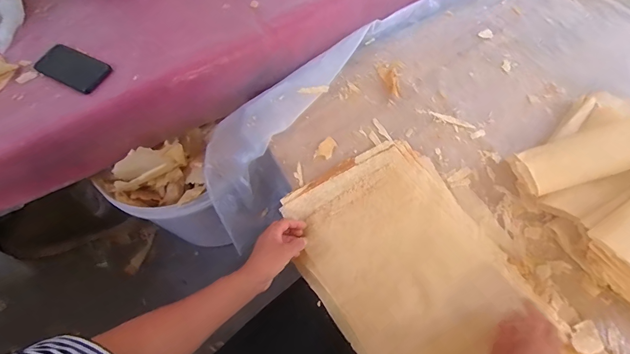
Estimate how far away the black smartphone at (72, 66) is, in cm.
72.7
